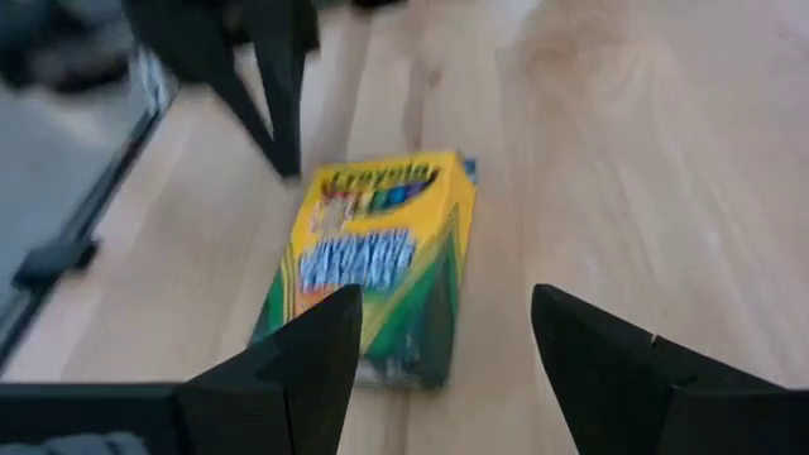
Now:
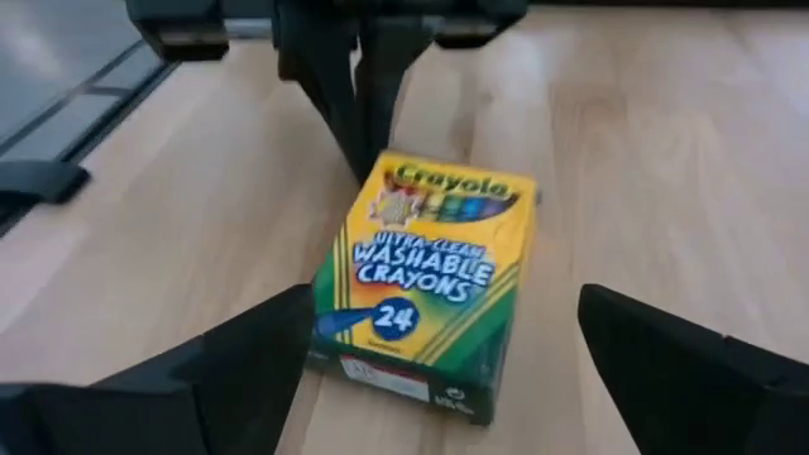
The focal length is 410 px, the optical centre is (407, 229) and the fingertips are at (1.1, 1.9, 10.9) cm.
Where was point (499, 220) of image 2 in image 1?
[421, 200]
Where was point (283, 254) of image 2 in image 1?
[257, 279]
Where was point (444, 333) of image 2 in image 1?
[373, 320]
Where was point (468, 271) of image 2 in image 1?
[393, 256]
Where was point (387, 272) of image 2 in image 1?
[326, 276]
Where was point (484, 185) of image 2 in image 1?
[408, 170]
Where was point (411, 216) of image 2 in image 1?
[346, 219]
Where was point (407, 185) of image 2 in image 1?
[341, 190]
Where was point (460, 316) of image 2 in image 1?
[387, 301]
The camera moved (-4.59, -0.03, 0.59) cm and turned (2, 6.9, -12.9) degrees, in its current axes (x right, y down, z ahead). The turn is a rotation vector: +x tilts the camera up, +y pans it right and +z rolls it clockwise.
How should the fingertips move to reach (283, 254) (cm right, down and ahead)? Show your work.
Same point in image 1: (257, 279)
Lens distortion: small
Without the rotation = (257, 279) rotated by (-2, -6.9, 12.9) degrees = (188, 254)
Disparity in x = 188 - 283 = -95 px
Pixels from centre = 188 - 407 = -219 px
Depth = (focal length · move right - pixels from centre · move ahead) / disparity = (410 · (-4.59) - (-219) · 0.59) / (-95) = (-1881.9 - (-129.21)) / (-95) = -1752.69 / (-95) = 18.4 cm
Right of the camera = (x - centre x) · depth / focal length = (283 - 407) · 18.4 / 410 = -5.6 cm
Down from the camera = (y - centre y) · depth / focal length = (254 - 229) · 18.4 / 410 = 1.1 cm
From the fingertips = (right, down, depth) - fingertips = (-5.6, 1.1, 18.4) - (1.1, 1.9, 10.9) = (-6.7, -0.8, 7.5) cm
Would closing now pinch that exact spot? no
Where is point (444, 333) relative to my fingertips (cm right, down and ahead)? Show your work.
Same point in image 1: (373, 320)
Lens distortion: small
Without the rotation = (373, 320) rotated by (-2, -6.9, 12.9) degrees = (301, 321)
Disparity in x = 301 - 444 = -143 px
Pixels from centre = 301 - 407 = -106 px
Depth = (focal length · move right - pixels from centre · move ahead) / disparity = (410 · (-4.59) - (-106) · 0.59) / (-143) = (-1881.9 - (-62.54)) / (-143) = -1819.36 / (-143) = 12.7 cm
Right of the camera = (x - centre x) · depth / focal length = (444 - 407) · 12.7 / 410 = 1.1 cm
Down from the camera = (y - centre y) · depth / focal length = (333 - 229) · 12.7 / 410 = 3.2 cm
From the fingertips = (right, down, depth) - fingertips = (1.1, 3.2, 12.7) - (1.1, 1.9, 10.9) = (0.0, 1.3, 1.8) cm
Would closing now pinch that exact spot? no
